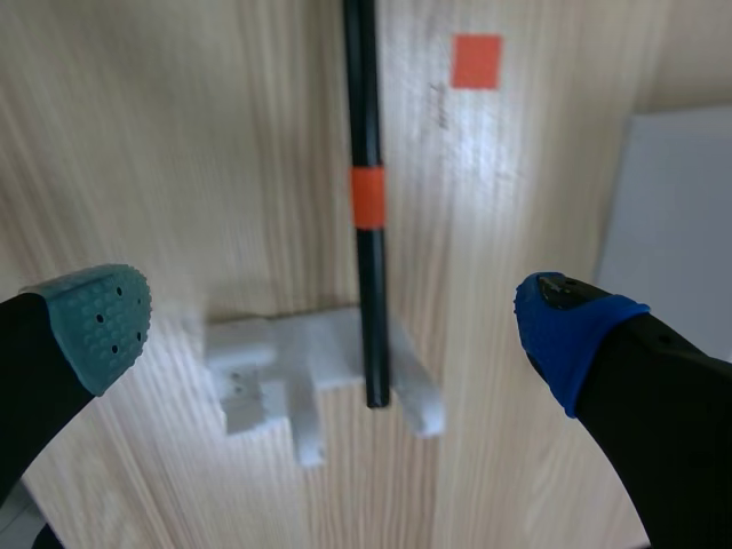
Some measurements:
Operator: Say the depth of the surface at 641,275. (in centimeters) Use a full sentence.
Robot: From where the picture was taken, the surface at 641,275 is about 20.3 cm away.
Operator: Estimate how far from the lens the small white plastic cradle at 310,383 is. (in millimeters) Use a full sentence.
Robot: Relative to the camera, the small white plastic cradle at 310,383 sits at a depth of 171 mm.
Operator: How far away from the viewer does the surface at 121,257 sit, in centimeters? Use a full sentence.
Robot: The range from the camera to the surface at 121,257 is 16.4 cm.
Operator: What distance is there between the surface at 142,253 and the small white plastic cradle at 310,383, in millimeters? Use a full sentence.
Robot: The estimated distance from the small white plastic cradle at 310,383 to the surface at 142,253 is 79 mm.
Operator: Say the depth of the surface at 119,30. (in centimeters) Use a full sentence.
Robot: From where the picture was taken, the surface at 119,30 is about 13.3 cm away.
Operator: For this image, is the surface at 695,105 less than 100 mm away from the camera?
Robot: no
